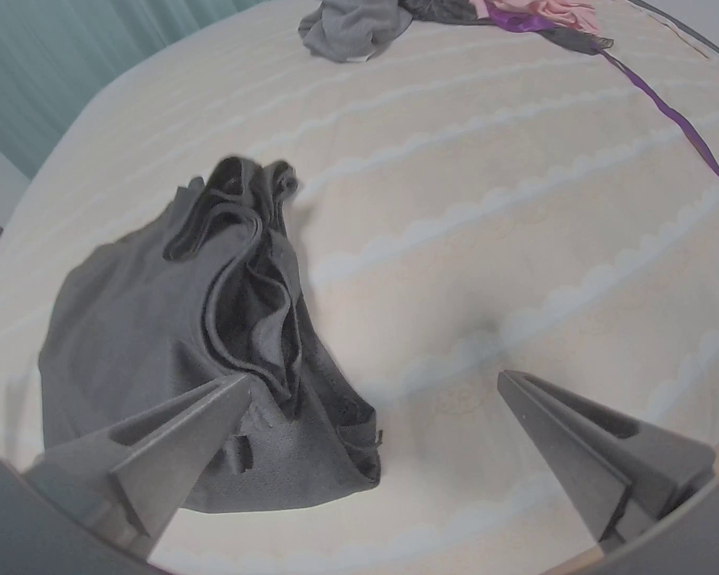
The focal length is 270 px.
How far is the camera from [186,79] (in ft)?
1.271

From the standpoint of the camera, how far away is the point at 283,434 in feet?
0.408

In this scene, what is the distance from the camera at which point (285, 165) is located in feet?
0.634

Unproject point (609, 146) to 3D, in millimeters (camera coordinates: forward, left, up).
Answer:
(153, -208, 108)

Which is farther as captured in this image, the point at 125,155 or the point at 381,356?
the point at 125,155

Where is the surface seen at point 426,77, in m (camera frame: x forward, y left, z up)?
(0.225, -0.070, 0.214)

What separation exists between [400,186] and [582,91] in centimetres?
23.5

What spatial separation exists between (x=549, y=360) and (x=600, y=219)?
102mm

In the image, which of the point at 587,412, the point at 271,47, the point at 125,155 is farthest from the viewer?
the point at 271,47

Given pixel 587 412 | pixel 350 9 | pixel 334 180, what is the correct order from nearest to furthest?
pixel 587 412, pixel 334 180, pixel 350 9

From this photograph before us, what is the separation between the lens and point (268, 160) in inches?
8.53

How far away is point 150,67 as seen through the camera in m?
0.601

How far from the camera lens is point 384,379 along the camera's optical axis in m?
0.136

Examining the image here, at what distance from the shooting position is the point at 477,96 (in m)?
0.200

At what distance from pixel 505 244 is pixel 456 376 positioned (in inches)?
3.18

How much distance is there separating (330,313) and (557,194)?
0.167m

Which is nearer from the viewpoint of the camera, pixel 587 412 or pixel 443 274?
pixel 587 412

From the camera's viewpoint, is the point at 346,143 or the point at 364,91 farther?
the point at 364,91

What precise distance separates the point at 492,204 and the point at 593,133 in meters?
0.135

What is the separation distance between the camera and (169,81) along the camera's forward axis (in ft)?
1.386

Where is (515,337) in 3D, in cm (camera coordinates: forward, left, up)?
(12.8, -7.9, -2.8)

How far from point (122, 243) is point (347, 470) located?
0.245 m

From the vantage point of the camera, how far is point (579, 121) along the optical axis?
0.168 meters
